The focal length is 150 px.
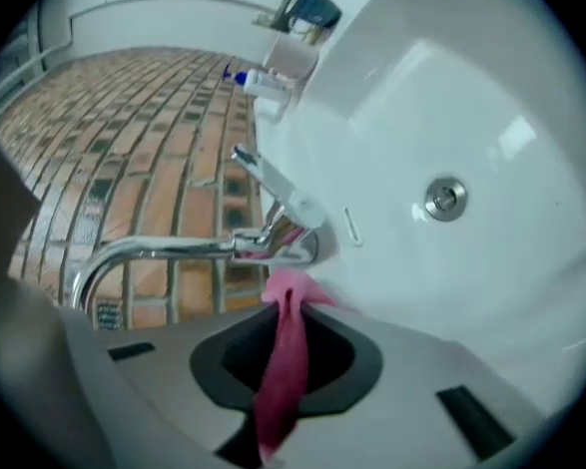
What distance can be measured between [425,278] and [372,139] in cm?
17.5

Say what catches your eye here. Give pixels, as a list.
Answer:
- pink cloth (282, 380)

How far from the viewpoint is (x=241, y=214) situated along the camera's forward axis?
24.5 centimetres

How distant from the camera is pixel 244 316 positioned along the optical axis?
0.262ft

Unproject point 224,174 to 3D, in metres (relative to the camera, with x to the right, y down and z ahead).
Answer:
(-0.132, -0.115, 0.259)

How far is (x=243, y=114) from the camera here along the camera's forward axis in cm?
35.9

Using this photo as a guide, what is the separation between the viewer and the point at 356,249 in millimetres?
166

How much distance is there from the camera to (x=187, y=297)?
6.59 inches

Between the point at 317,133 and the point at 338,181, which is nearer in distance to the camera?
the point at 338,181

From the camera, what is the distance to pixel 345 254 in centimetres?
17.4

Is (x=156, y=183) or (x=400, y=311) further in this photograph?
(x=156, y=183)

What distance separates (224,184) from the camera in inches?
9.88

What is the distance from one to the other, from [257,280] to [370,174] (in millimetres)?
215

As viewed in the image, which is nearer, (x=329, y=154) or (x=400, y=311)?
(x=400, y=311)

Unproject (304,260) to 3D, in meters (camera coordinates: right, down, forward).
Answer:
(0.016, 0.035, 0.197)

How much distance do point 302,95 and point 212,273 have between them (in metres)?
0.398

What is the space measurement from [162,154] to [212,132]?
0.429ft

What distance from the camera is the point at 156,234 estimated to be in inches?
6.76
